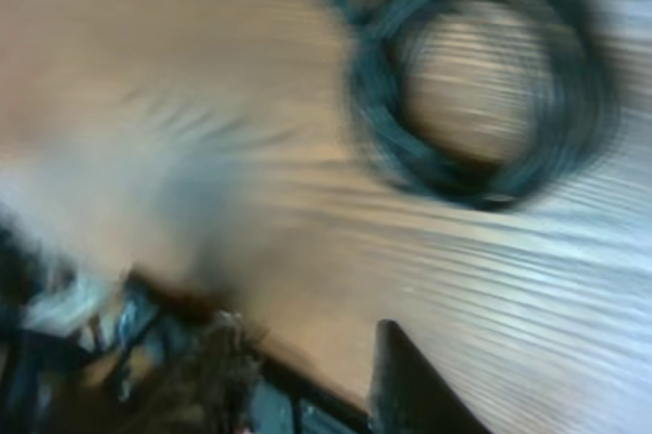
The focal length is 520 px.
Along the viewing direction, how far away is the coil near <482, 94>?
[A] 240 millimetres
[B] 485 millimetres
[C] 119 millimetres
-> [A]
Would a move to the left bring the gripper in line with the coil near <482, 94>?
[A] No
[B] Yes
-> [A]
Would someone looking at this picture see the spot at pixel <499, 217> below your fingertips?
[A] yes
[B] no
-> [B]
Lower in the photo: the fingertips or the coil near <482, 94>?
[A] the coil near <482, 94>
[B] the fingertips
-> [B]
